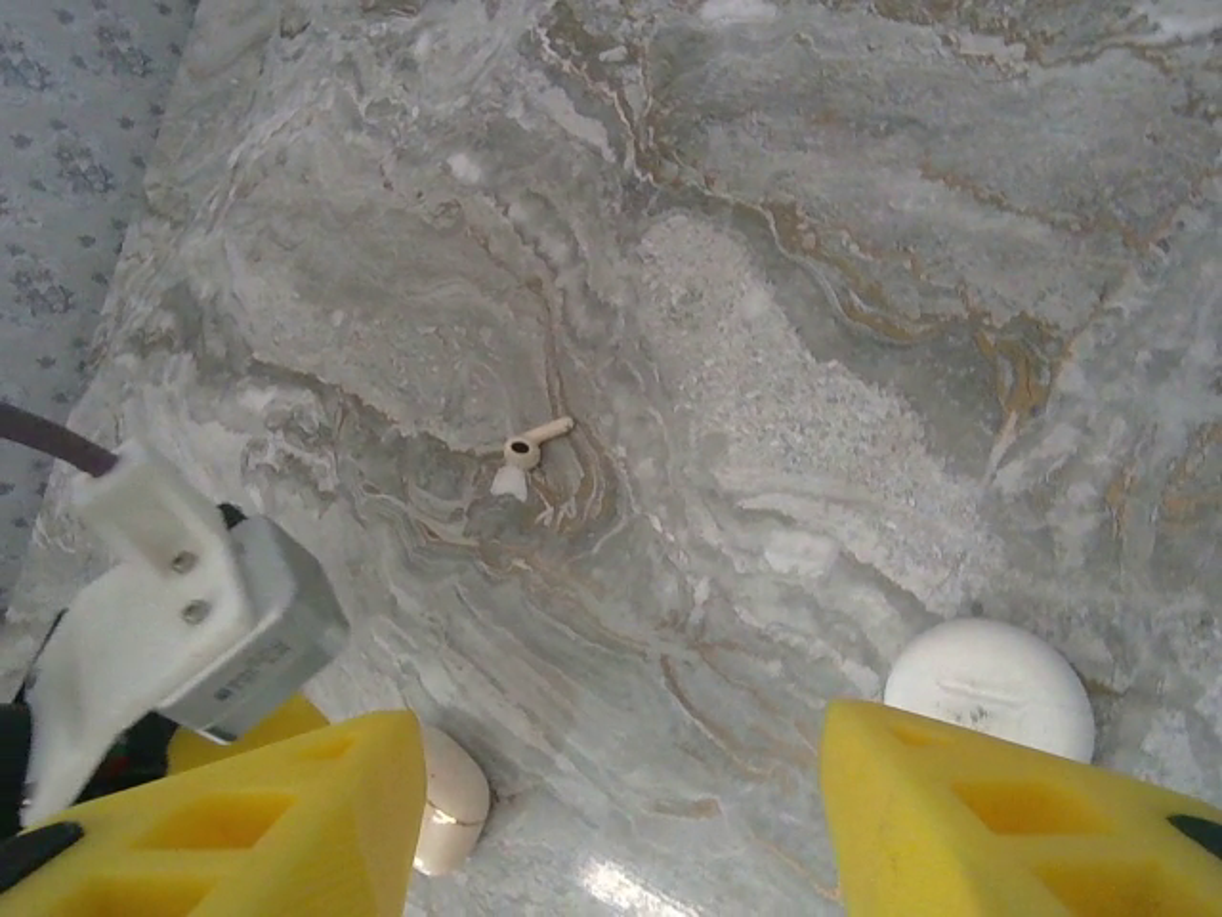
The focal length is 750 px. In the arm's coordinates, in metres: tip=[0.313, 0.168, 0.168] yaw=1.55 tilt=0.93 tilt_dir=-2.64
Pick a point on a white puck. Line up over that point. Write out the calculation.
White puck: at (991, 688)
Spot straight below the gripper: (919, 720)
Gap right in the image ≈ 0.024 m
Gap up in the image ≈ 0.007 m
Image right, in the arm's axes = (cos(yaw), sin(yaw)) = (cos(1.55), sin(1.55)) = (0.021, 1.000)
Image up, in the arm's axes = (-sin(yaw), cos(yaw)) = (-1.000, 0.021)
Move = gap right · image right + gap up · image up = 0.024 · (0.021, 1.000) + 0.007 · (-1.000, 0.021) = (-0.006, 0.024) m
Target = tip + move = (0.313, 0.168) + (-0.006, 0.024) = (0.307, 0.192) m
Distance to move = √((-0.006)² + 0.024²) = 0.025 m
Lined up before moving (within 0.02 m)? 0.025 ≥ 0.02, so no
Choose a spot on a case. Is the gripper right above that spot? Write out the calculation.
Case: at (449, 793)
Spot straight below the gripper: (919, 720)
Gap right in the image ≈ -0.168 m
Gap up in the image ≈ -0.023 m
Image right, in the arm's axes = (cos(yaw), sin(yaw)) = (cos(1.55), sin(1.55)) = (0.021, 1.000)
Image up, in the arm's axes = (-sin(yaw), cos(yaw)) = (-1.000, 0.021)
Move = gap right · image right + gap up · image up = -0.168 · (0.021, 1.000) + (-0.023) · (-1.000, 0.021) = (0.019, -0.168) m
Target = tip + move = (0.313, 0.168) + (0.019, -0.168) = (0.332, 0.000) m
Distance to move = √(0.019² + (-0.168)²) = 0.169 m
Lined up (within 0.02 m)? 0.169 ≥ 0.02, so no
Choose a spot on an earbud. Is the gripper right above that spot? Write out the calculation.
Earbud: at (526, 453)
Spot straight below the gripper: (919, 720)
Gap right in the image ≈ -0.135 m
Gap up in the image ≈ 0.105 m
Image right, in the arm's axes = (cos(yaw), sin(yaw)) = (cos(1.55), sin(1.55)) = (0.021, 1.000)
Image up, in the arm's axes = (-sin(yaw), cos(yaw)) = (-1.000, 0.021)
Move = gap right · image right + gap up · image up = -0.135 · (0.021, 1.000) + 0.105 · (-1.000, 0.021) = (-0.108, -0.133) m
Target = tip + move = (0.313, 0.168) + (-0.108, -0.133) = (0.205, 0.035) m
Distance to move = √((-0.108)² + (-0.133)²) = 0.171 m
Lined up (within 0.02 m)? 0.171 ≥ 0.02, so no
